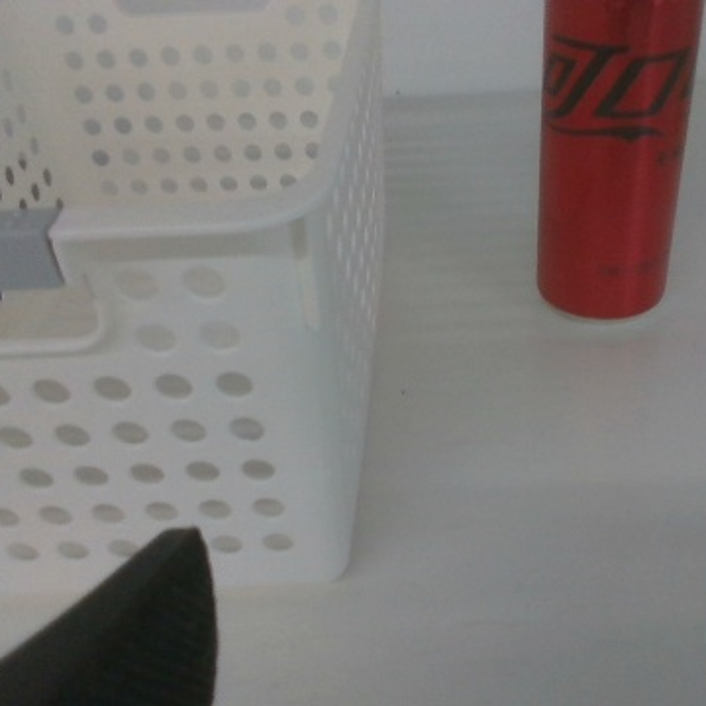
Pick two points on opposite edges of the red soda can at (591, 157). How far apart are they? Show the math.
Physical span: about 5.2 cm
Edge pixels: (540, 156), (681, 160)
Span in the image = sqrt((681 - 540)^2 + (160 - 156)^2) = 141 px
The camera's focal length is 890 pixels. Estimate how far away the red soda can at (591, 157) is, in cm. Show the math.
Depth = focal length * physical span / span in the image = 890 * 5.2 / 141 = 32.8 cm
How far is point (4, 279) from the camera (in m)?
0.192
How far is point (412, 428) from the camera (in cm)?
33.7
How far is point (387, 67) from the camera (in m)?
0.599
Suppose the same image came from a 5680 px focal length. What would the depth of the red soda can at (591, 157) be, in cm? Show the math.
Depth = focal length * physical span / span in the image = 5680 * 5.2 / 141 = 209.5 cm
